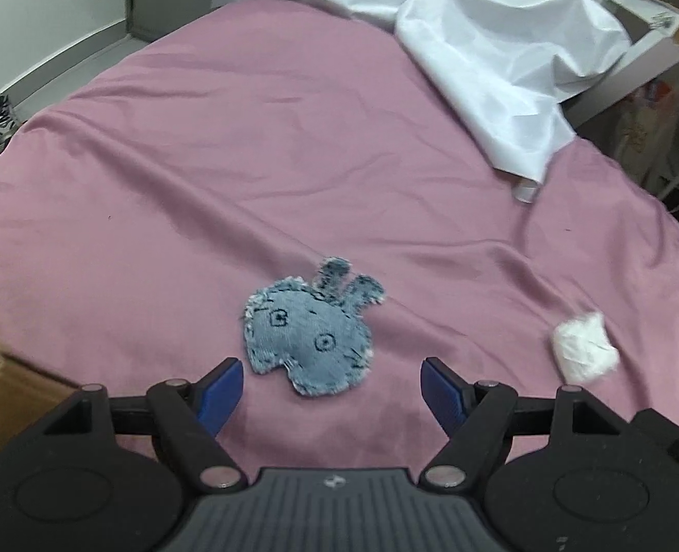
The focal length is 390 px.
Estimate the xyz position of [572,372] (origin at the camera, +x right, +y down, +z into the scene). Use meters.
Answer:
(0.139, 0.057, 0.194)

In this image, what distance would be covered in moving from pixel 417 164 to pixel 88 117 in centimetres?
25.0

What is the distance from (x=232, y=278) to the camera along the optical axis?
192mm

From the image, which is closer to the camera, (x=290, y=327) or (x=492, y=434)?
(x=492, y=434)

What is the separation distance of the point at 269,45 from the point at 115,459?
1.196ft

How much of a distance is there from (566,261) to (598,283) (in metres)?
0.04

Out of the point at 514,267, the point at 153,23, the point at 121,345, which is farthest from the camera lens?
the point at 153,23

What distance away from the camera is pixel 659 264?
287 millimetres

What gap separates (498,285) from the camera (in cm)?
22.8

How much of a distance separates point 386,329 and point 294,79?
225 millimetres

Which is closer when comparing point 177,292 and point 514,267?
point 177,292

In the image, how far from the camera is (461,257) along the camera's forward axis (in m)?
0.23

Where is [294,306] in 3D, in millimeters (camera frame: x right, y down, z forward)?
(-21, 14, 177)

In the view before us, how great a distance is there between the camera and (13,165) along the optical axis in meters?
0.19

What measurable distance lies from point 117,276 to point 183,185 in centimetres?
6.5

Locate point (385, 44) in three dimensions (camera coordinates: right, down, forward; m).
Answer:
(0.050, -0.247, 0.355)

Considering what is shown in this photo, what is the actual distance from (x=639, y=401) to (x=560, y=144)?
0.26 m

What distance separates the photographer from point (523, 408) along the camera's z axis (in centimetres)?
9.1

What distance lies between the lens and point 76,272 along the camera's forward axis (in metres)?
0.17

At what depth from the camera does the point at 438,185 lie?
0.26 metres

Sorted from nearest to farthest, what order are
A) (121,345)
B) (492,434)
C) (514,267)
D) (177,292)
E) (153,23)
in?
(492,434)
(121,345)
(177,292)
(514,267)
(153,23)

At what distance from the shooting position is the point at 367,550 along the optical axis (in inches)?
1.74
